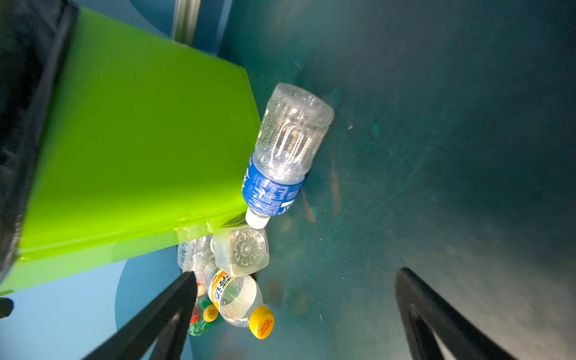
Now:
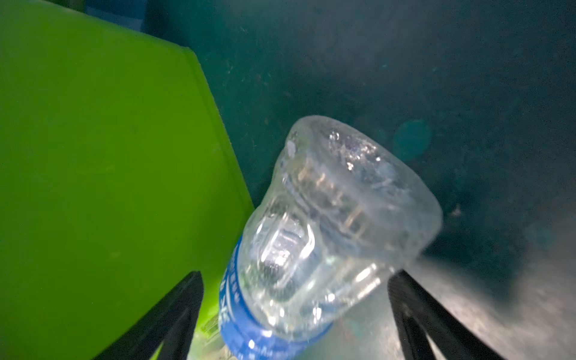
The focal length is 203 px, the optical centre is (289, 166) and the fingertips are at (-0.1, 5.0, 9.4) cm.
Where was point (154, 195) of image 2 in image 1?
[218, 130]
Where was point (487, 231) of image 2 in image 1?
[359, 132]
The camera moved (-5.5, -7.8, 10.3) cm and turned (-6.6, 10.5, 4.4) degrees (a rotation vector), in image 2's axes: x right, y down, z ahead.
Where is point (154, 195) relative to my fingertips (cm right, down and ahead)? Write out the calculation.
In image 1: (218, 130)
Lens distortion: small, but non-square pixels can throw off triangulation
Depth: about 12.5 cm
Right of the camera = (x - centre x) * depth / focal length = (154 - 289) * 12.5 / 203 = -8.3 cm
Down from the camera = (y - centre y) * depth / focal length = (195 - 166) * 12.5 / 203 = 1.8 cm
From the fingertips = (right, down, depth) - fingertips = (-8.3, 1.8, 12.5) - (-0.1, 5.0, 9.4) = (-8.2, -3.2, 3.1) cm
Would closing now pinch that exact spot? no
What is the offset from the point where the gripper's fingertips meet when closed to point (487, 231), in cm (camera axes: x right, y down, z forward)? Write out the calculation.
In image 1: (359, 132)
Lens distortion: small
Without the rotation = (359, 132) rotated by (6.6, -10.5, -4.4) degrees = (317, 106)
Shift in x = 317 - 487 = -170 px
Pixels from centre = 317 - 289 = 28 px
Depth = (focal length * move right - pixels from centre * move ahead) / shift = (203 * (-5.5) - 28 * 10.3) / (-170) = (-1116.5 - 288.4) / (-170) = -1404.9 / (-170) = 8.3 cm
Right of the camera: about 8.1 cm
Down from the camera: about 2.5 cm
From the fingertips = (right, down, depth) - fingertips = (8.1, 2.5, 8.3) - (-0.1, 5.0, 9.4) = (8.2, -2.5, -1.1) cm
Would closing now pinch that exact spot? no
